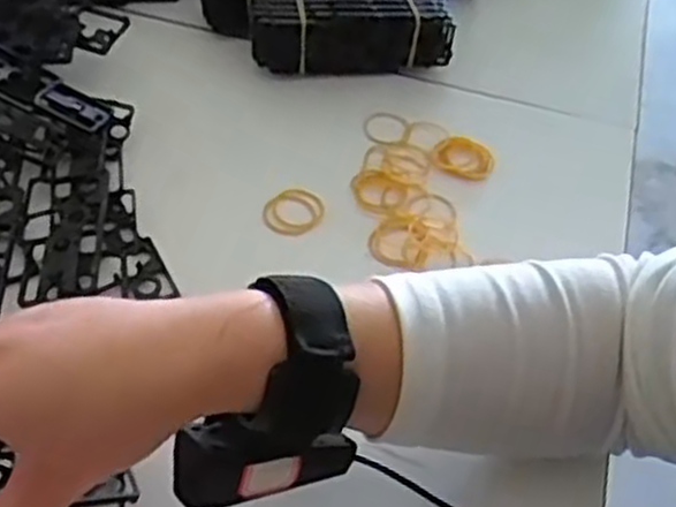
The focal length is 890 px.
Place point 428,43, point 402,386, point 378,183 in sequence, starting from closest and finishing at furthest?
1. point 402,386
2. point 378,183
3. point 428,43

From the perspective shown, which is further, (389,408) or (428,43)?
(428,43)

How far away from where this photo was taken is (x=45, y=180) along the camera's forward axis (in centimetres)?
50.4

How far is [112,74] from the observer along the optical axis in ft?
1.842

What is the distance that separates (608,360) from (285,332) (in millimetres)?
138

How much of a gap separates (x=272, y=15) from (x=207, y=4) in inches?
2.22

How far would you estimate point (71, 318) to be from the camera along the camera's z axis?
1.070 ft

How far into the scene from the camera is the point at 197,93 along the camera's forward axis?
56.3 cm

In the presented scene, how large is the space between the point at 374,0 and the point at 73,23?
7.49 inches

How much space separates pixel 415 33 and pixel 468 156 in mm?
93

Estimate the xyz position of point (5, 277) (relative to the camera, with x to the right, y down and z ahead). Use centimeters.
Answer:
(-16.8, 1.2, 46.6)

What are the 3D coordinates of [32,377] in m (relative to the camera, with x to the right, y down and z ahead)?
(-0.104, 0.042, 0.313)

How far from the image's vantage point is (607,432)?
377 mm

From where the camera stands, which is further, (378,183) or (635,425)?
(378,183)

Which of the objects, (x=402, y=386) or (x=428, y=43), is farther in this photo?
(x=428, y=43)

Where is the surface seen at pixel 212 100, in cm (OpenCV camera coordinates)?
(-7.8, -9.5, 56.1)

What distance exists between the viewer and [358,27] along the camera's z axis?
22.20 inches

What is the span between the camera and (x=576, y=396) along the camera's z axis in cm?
36.1

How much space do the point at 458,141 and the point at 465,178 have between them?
0.090 feet

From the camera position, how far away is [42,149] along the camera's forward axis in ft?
1.673

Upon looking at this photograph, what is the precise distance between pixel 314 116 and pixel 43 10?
177 millimetres

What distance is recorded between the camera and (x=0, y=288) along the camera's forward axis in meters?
0.460

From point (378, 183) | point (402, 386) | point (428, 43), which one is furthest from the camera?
point (428, 43)
